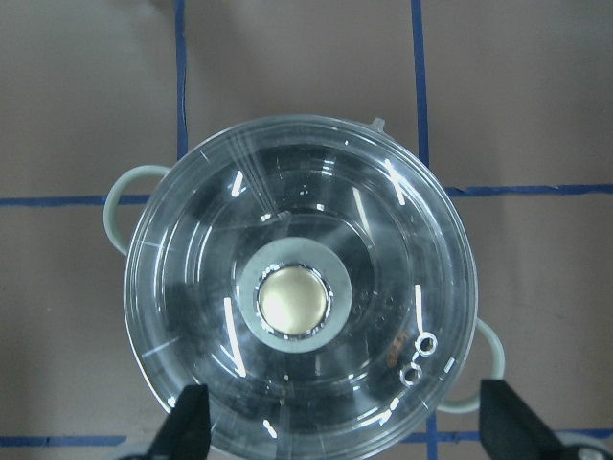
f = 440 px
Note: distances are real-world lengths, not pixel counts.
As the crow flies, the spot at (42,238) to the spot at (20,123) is 120 mm.
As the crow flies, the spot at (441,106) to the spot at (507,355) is 253 mm.
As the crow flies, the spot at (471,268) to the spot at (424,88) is 217 mm.
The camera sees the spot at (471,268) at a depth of 303 mm.
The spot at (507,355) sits 433 mm from the camera.
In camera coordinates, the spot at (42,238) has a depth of 443 mm.
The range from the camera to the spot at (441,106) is 441 mm.
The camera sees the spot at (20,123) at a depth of 448 mm.
